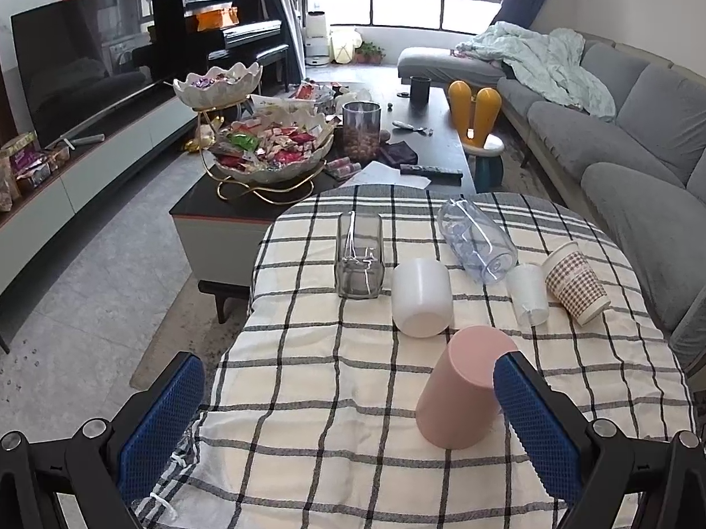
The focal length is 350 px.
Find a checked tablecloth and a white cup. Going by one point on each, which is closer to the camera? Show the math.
Checked tablecloth: pixel (330, 444), depth ~ 28.0 cm
White cup: pixel (421, 289), depth ~ 35.1 cm
Comparison: 28.0 < 35.1
Closer to the camera: checked tablecloth
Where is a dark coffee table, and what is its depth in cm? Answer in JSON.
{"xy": [261, 205], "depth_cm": 73.6}
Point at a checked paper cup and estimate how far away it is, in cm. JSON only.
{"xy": [576, 279], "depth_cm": 36.2}
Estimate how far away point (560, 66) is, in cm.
171.9
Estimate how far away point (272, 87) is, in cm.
297.8
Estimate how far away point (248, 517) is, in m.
0.222
